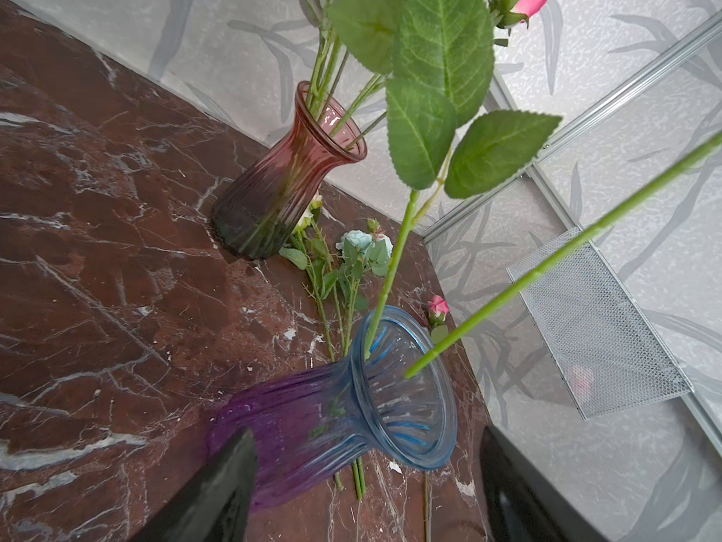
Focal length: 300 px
If I'm looking through this camera, how far away is the full reddish vase at pixel column 284, row 173? -> 360 millimetres
Compute the depth of point column 602, row 52 in camera coordinates. -> 656 millimetres
depth from camera for point column 540, row 83 -> 687 millimetres
I need to know if point column 232, row 425 is closer than 400 millimetres to the camera. -> yes
Which of point column 326, row 135 or point column 244, row 306 is the shorter distance from the camera? -> point column 326, row 135
Tell me how far into the scene point column 18, row 56 sits, measured from the camera. -> 350 millimetres
